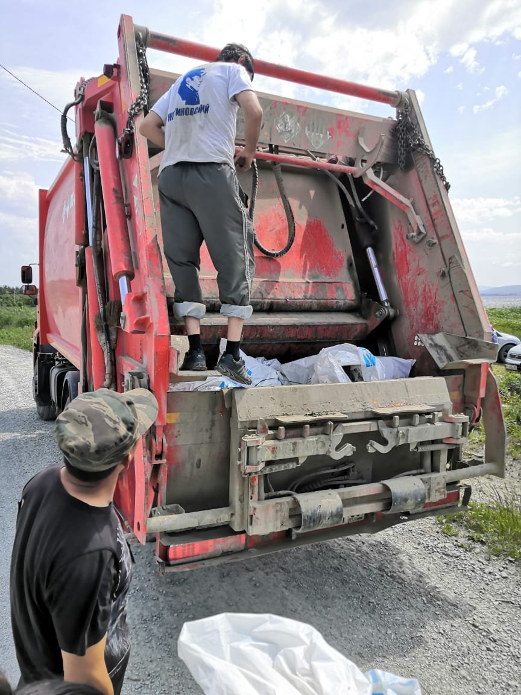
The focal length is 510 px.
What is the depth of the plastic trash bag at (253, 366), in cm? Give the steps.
Endpoints: (223, 381), (284, 381)
True size ≈ 36.0 cm
Size in the image = 284 - 223 = 61 px
Depth = focal length * true size / size in the image = 510 * 36.0 / 61 = 301.0 cm
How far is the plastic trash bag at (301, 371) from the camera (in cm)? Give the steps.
Endpoints: (279, 370), (314, 370)
True size ≈ 20.7 cm
Size in the image = 314 - 279 = 35 px
Depth = focal length * true size / size in the image = 510 * 20.7 / 35 = 301.6 cm
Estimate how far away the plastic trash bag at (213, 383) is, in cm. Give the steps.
Endpoints: (171, 391), (245, 386)
True size ≈ 36.5 cm
Size in the image = sqrt((245 - 171)^2 + (391 - 386)^2) = 74 px
Depth = focal length * true size / size in the image = 510 * 36.5 / 74 = 251.6 cm
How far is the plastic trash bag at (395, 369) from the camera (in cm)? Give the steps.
Endpoints: (377, 361), (415, 360)
True size ≈ 22.8 cm
Size in the image = sqrt((415 - 377)^2 + (361 - 360)^2) = 38 px
Depth = focal length * true size / size in the image = 510 * 22.8 / 38 = 306.0 cm
